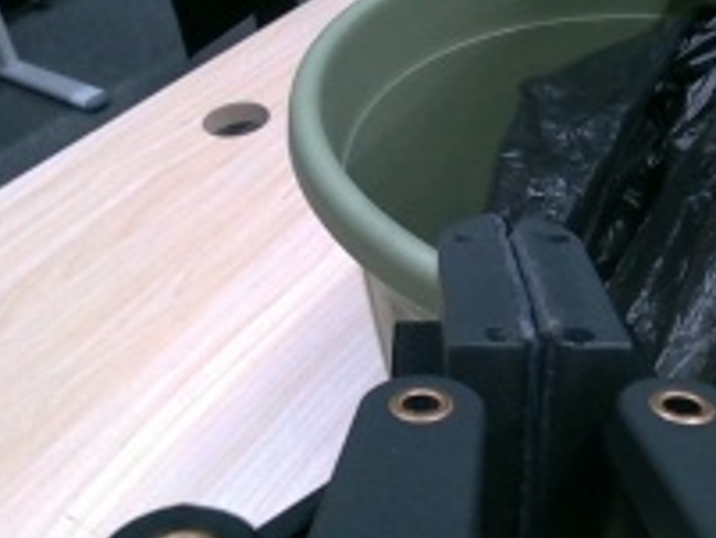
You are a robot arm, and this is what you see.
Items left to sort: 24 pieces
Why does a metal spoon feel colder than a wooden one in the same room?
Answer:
Metal conducts heat away from your hand faster than wood does.
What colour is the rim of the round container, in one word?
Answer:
Green
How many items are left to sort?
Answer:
24 pieces
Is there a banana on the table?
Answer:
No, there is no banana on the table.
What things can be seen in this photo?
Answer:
A dark gripper, a green round container with black plastic in it, and a light wooden table with a hole in it are in view.
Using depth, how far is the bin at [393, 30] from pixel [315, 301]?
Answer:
roughly 203 mm
